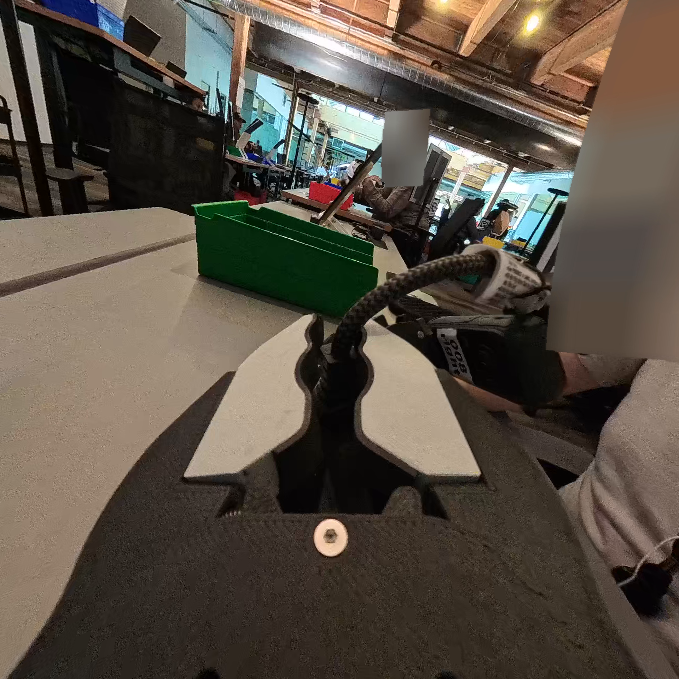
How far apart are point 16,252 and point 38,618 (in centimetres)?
42.3

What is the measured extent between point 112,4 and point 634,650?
2.808 m

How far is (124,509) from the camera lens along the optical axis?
0.058 metres

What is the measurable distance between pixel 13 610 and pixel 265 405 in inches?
6.09

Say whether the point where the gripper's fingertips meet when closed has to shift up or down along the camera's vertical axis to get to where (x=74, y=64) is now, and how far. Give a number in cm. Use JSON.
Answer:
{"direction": "up", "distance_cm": 177.0}

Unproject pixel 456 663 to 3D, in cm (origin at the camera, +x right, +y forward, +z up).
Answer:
(1.5, 3.8, -4.3)

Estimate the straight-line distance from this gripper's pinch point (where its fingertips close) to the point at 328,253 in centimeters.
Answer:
29.3

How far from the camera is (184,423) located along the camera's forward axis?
76 millimetres

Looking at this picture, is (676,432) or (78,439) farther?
(676,432)

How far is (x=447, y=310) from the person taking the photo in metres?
0.704

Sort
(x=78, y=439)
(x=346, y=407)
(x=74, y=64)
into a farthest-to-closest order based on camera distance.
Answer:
(x=74, y=64) → (x=78, y=439) → (x=346, y=407)

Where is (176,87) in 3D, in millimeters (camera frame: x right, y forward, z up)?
(-1319, 2308, 2041)

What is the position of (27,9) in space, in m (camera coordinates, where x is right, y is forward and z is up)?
(-1.564, 1.426, 1.655)

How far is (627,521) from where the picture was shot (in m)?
0.268

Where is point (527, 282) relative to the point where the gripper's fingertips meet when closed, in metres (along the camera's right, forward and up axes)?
(0.103, 0.012, 0.023)

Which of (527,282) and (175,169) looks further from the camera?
(175,169)

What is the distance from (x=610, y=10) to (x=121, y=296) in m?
5.684

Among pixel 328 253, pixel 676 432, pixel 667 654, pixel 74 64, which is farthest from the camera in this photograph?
pixel 74 64

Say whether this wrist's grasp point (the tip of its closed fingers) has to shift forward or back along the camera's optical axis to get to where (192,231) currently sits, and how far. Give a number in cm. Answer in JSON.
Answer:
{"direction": "forward", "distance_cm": 49.5}

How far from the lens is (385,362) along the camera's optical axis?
0.097 m

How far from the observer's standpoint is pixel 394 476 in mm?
67

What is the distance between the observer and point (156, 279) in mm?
403

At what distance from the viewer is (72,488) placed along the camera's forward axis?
0.162 metres

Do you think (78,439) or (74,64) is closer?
(78,439)

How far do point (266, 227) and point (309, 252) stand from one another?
0.777 feet

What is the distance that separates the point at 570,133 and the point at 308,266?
6680mm

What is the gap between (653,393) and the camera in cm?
29.8
